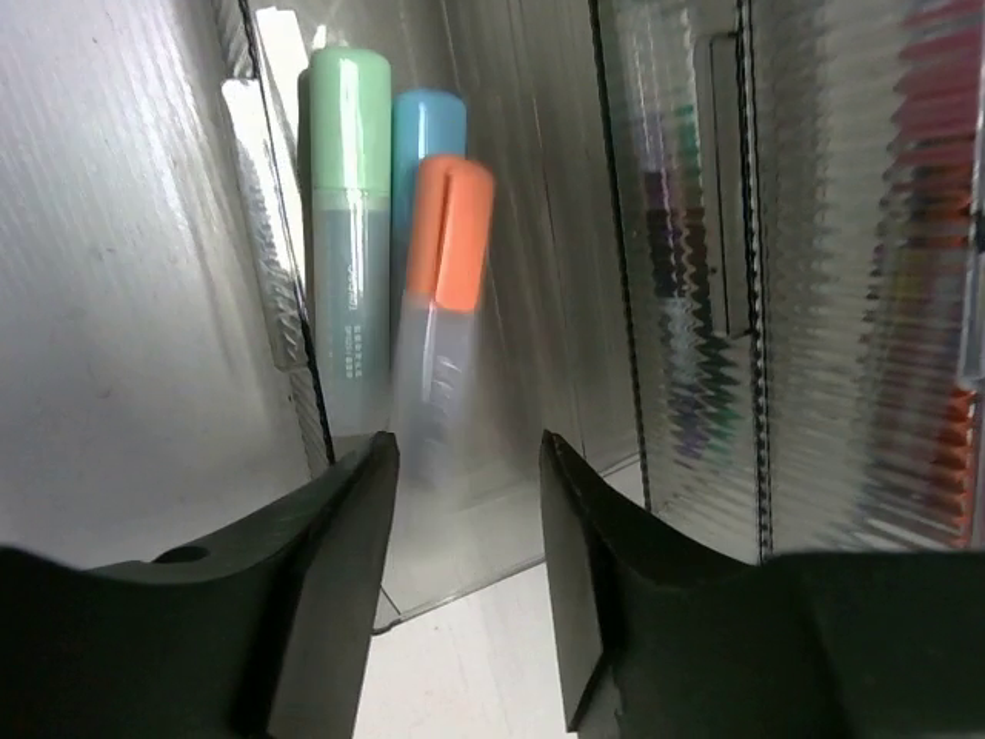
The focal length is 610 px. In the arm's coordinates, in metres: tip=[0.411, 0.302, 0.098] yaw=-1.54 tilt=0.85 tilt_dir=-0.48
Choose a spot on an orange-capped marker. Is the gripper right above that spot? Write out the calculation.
Orange-capped marker: pixel (456, 188)
Spot straight below the gripper: (377, 394)
Error right in the image ≈ 0.011 m
Error up in the image ≈ 0.066 m
Image right, in the arm's axes = (cos(yaw), sin(yaw)) = (cos(-1.54), sin(-1.54)) = (0.031, -1.000)
Image up, in the arm's axes = (-sin(yaw), cos(yaw)) = (1.000, 0.031)
Move = error right · image right + error up · image up = 0.011 · (0.031, -1.000) + 0.066 · (1.000, 0.031) = (0.066, -0.009) m
Target = tip + move = (0.411, 0.302) + (0.066, -0.009) = (0.477, 0.293) m
Distance to move = √(0.066² + (-0.009)²) = 0.067 m
Lined up (within 0.02 m)? 0.067 ≥ 0.02, so no
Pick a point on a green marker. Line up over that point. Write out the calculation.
Green marker: pixel (350, 77)
Spot straight below the gripper: (377, 394)
Error right in the image ≈ -0.012 m
Error up in the image ≈ 0.097 m
Image right, in the arm's axes = (cos(yaw), sin(yaw)) = (cos(-1.54), sin(-1.54)) = (0.031, -1.000)
Image up, in the arm's axes = (-sin(yaw), cos(yaw)) = (1.000, 0.031)
Move = error right · image right + error up · image up = -0.012 · (0.031, -1.000) + 0.097 · (1.000, 0.031) = (0.097, 0.015) m
Target = tip + move = (0.411, 0.302) + (0.097, 0.015) = (0.508, 0.317) m
Distance to move = √(0.097² + 0.015²) = 0.098 m
Lined up before moving (within 0.02 m)? 0.098 ≥ 0.02, so no
